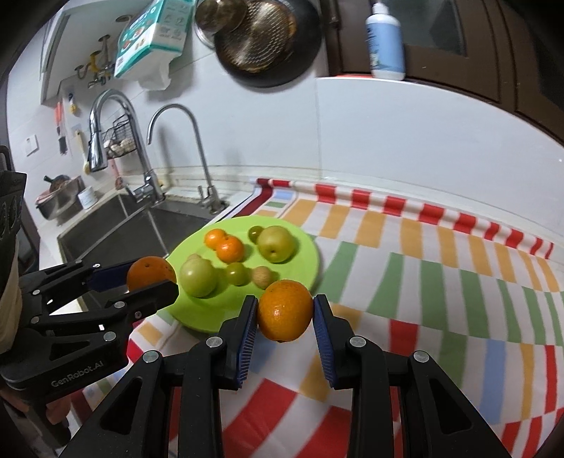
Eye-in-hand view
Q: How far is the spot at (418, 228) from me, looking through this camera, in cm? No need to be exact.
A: 33
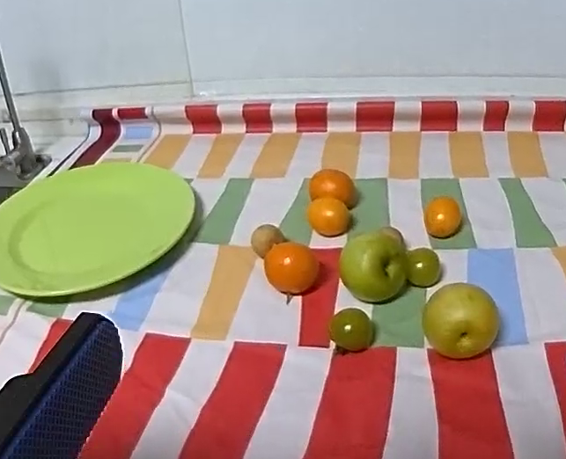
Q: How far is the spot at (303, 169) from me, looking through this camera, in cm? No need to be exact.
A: 57
